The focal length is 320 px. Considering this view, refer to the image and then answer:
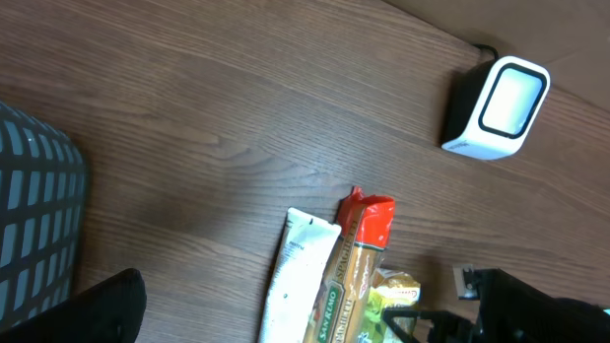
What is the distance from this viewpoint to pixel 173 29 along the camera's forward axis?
38.3 cm

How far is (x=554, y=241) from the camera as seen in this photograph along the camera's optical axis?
0.503 m

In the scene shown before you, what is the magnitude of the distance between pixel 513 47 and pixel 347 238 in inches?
14.35

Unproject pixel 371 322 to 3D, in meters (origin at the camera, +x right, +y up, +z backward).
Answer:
(0.082, -0.187, -0.392)

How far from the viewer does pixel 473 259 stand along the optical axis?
46.9 centimetres

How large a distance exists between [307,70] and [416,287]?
0.314 meters

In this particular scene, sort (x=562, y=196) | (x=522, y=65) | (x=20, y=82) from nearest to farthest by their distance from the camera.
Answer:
1. (x=20, y=82)
2. (x=522, y=65)
3. (x=562, y=196)

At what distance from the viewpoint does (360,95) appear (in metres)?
0.433

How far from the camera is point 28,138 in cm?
23.3

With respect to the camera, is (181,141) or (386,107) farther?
(386,107)

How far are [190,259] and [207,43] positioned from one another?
26.2 cm

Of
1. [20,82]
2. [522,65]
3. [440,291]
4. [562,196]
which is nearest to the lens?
[20,82]

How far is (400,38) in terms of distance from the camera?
0.448 metres

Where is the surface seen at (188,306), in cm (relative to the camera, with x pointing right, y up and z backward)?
(-14.0, -16.2, -38.2)

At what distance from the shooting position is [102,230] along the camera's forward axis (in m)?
0.363

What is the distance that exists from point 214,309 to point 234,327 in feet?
0.111

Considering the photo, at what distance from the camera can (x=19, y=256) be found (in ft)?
0.766

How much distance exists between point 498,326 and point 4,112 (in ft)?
0.981

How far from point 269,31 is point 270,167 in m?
0.173

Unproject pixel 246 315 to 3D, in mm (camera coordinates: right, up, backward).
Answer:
(-73, -180, -397)

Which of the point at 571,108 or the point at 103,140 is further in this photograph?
the point at 571,108

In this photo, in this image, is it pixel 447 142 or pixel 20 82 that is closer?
pixel 20 82

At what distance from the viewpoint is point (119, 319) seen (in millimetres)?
84
